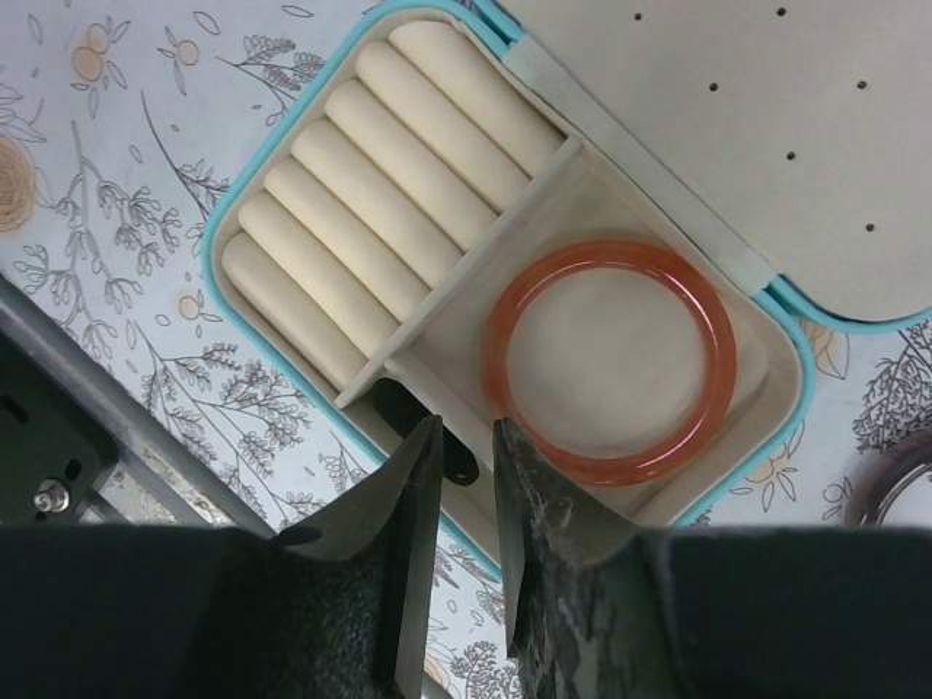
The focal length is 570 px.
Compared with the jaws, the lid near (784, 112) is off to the right.
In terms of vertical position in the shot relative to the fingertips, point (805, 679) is further down.
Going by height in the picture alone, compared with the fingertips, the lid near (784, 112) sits higher.
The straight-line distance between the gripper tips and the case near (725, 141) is 10 cm.
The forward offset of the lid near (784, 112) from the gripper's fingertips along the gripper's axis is 5 cm.
